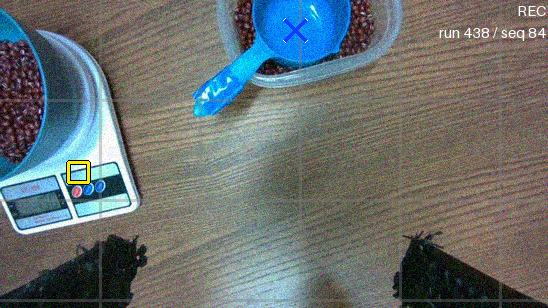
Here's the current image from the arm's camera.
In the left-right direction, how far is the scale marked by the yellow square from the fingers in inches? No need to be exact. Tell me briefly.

About 9 inches to the left.

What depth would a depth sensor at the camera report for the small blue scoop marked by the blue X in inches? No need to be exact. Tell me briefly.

11 inches or so.

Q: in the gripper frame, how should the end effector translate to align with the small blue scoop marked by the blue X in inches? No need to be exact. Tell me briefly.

Move 1 inch to the right and 3 inches up.

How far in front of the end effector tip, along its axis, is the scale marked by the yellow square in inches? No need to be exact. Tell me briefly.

Still 8 inches.

